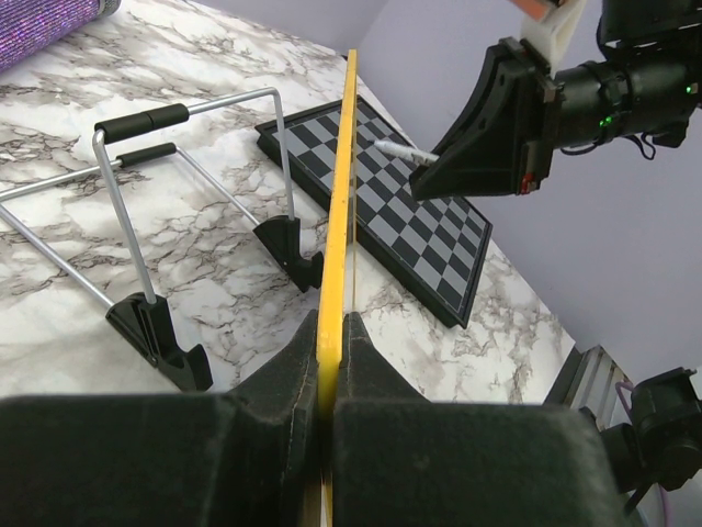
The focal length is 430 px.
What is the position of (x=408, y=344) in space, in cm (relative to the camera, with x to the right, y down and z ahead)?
(5.4, 7.5, 42.9)

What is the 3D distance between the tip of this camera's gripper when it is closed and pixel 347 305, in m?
0.257

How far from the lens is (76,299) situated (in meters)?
0.255

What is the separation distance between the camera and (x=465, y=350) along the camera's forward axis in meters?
0.485

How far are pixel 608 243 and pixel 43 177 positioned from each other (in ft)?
2.433

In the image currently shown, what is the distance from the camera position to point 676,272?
64.5cm

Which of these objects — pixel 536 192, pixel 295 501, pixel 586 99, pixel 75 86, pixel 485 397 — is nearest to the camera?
pixel 295 501

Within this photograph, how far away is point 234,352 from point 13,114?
0.234m

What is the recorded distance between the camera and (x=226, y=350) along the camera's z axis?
0.973ft

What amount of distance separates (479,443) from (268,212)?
401 millimetres

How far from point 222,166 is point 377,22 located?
2.021 ft

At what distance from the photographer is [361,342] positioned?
0.379ft

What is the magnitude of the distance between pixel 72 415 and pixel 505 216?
0.810 meters

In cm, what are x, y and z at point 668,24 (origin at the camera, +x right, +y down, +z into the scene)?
(20.3, -15.8, 27.5)

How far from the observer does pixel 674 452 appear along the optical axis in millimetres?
391

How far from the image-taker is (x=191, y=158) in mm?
386

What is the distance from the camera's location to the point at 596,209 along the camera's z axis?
68.9 cm

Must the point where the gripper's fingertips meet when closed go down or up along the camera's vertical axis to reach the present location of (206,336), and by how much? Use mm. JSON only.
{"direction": "down", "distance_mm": 28}

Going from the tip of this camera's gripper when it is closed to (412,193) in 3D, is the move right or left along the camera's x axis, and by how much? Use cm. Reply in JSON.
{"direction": "right", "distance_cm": 5.6}

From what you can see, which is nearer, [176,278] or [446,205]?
[176,278]

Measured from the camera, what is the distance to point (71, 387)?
0.745 feet

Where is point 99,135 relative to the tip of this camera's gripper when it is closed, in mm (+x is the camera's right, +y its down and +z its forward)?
(-111, -80, 47)

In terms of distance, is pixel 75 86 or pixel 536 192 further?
pixel 536 192

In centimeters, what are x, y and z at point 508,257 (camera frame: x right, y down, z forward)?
(28.5, -2.1, 79.1)

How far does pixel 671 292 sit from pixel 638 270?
55mm

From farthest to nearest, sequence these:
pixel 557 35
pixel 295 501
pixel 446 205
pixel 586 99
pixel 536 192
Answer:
1. pixel 536 192
2. pixel 446 205
3. pixel 586 99
4. pixel 557 35
5. pixel 295 501

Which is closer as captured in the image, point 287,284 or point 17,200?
point 17,200
